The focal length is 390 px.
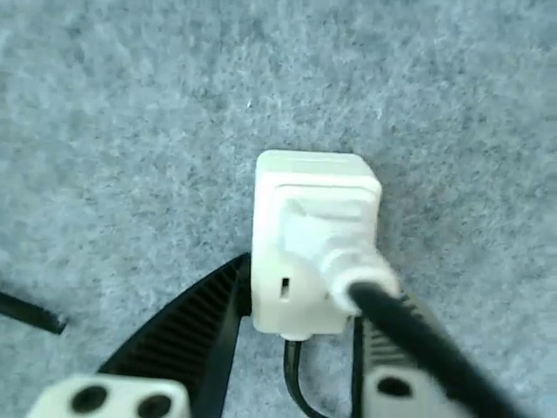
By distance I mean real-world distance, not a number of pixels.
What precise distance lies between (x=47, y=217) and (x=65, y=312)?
0.102 ft

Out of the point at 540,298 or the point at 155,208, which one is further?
the point at 540,298

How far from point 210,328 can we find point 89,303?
0.04 metres

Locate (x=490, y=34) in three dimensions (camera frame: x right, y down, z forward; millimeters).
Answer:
(54, -45, 101)

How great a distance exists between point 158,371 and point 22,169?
0.06 metres

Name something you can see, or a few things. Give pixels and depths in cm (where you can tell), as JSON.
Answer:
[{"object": "white plug", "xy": [335, 248]}, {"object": "white outlet socket", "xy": [300, 210], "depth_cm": 9.2}]

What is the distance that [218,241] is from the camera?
0.371ft

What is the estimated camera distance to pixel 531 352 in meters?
0.17

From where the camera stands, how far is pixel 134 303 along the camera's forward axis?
117 mm

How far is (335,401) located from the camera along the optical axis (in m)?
0.16

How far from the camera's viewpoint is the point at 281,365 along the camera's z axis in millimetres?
141

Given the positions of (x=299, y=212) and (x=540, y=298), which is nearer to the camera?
(x=299, y=212)

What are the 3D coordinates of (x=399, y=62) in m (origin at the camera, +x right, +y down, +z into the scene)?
(0.031, -0.037, 0.099)

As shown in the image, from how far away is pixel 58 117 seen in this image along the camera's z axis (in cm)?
9.0

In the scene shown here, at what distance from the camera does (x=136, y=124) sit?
94mm

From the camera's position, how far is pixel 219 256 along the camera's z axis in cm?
11.6

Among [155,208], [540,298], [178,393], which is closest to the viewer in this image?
[178,393]

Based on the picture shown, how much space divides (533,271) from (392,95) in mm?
91
